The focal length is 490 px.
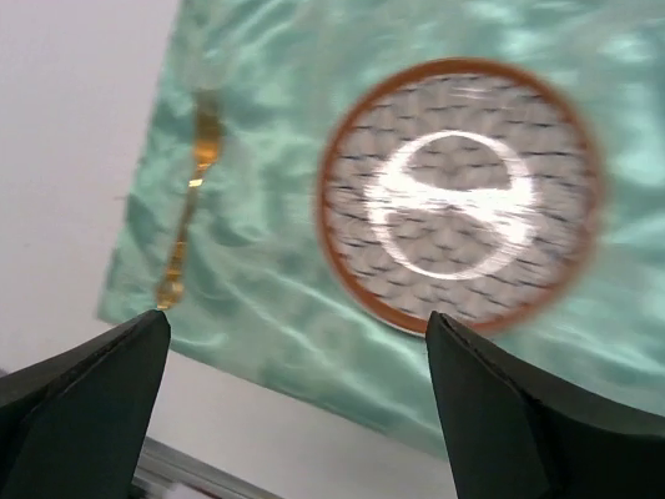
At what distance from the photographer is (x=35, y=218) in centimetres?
50.0

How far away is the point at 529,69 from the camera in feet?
1.26

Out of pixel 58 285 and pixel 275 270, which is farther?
pixel 58 285

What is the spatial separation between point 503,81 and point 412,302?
17.5 cm

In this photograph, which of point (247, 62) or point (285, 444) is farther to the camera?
point (247, 62)

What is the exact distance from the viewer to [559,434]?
0.07 meters

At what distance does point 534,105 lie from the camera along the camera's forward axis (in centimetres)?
36.0

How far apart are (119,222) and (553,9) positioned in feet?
1.37

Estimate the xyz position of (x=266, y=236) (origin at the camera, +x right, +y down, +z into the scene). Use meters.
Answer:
(-0.058, -0.011, 0.428)

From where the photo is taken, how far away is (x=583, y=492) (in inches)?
2.54

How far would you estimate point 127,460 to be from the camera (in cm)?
11.6

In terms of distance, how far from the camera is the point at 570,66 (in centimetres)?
37.7

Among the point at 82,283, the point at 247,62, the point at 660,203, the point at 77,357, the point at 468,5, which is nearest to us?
the point at 77,357

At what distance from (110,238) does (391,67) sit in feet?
1.01

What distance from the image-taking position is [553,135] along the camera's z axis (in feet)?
1.17

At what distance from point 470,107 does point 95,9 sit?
0.39 meters

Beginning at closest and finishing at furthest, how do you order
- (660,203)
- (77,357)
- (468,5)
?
1. (77,357)
2. (660,203)
3. (468,5)

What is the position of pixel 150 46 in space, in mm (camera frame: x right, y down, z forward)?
(-178, -198, 478)

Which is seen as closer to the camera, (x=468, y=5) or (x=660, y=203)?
(x=660, y=203)

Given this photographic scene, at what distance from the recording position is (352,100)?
0.42 metres

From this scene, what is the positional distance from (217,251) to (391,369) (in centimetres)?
18.4

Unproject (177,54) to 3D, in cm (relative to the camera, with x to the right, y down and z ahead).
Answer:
(-14.7, -18.5, 46.6)

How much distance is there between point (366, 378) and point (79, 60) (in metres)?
0.43
